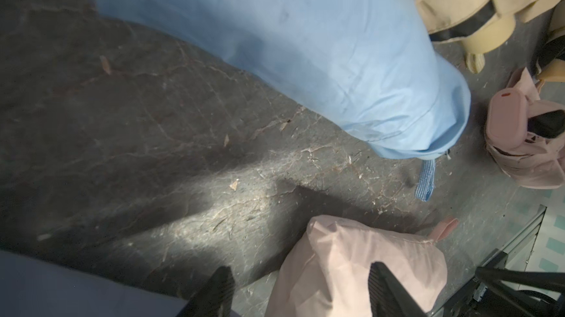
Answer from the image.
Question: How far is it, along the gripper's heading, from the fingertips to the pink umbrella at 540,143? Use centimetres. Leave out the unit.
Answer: 12.7

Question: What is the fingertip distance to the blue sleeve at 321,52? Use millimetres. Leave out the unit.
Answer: 88

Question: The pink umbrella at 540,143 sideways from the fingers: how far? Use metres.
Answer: 0.230 right

